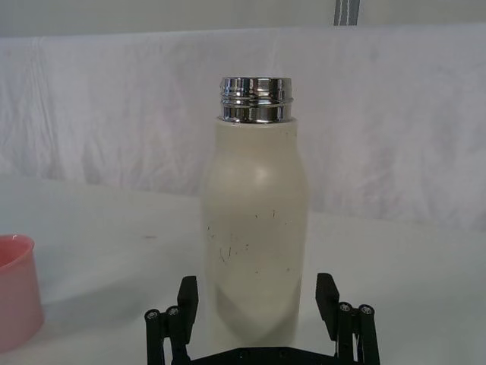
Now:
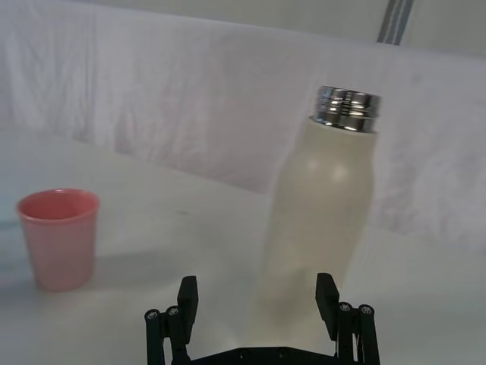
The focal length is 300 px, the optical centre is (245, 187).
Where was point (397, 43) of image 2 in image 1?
[353, 24]
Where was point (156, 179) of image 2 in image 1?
[126, 204]
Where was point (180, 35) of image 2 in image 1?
[128, 53]
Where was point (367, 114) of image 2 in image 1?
[277, 100]
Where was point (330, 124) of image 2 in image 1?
[239, 120]
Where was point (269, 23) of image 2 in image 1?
[222, 27]
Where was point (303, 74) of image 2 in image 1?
[258, 71]
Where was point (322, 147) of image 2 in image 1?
[235, 147]
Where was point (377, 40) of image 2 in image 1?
[333, 24]
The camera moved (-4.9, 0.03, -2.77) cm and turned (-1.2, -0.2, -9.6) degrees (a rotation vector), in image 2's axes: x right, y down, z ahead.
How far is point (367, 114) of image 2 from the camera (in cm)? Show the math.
Same point in image 1: (277, 100)
Lens distortion: small
Corrected for the turn = (277, 100) rotated by (1.2, 0.2, 9.6) degrees = (293, 100)
Disparity in x = 293 − 367 = -74 px
Pixels from centre = 293 − 245 = 48 px
Depth = (focal length × move right − pixels from centre × move ahead) ÷ disparity = (300 × (-4.9) − 48 × (-2.77)) ÷ (-74) = (-1470 − (-132.96)) ÷ (-74) = -1337.04 ÷ (-74) = 18.1 cm
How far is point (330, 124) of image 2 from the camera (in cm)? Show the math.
Same point in image 1: (239, 120)
Lens distortion: small
Corrected for the turn = (239, 120) rotated by (1.2, 0.2, 9.6) degrees = (252, 113)
Disparity in x = 252 − 330 = -78 px
Pixels from centre = 252 − 245 = 7 px
Depth = (focal length × move right − pixels from centre × move ahead) ÷ disparity = (300 × (-4.9) − 7 × (-2.77)) ÷ (-78) = (-1470 − (-19.39)) ÷ (-78) = -1450.61 ÷ (-78) = 18.6 cm
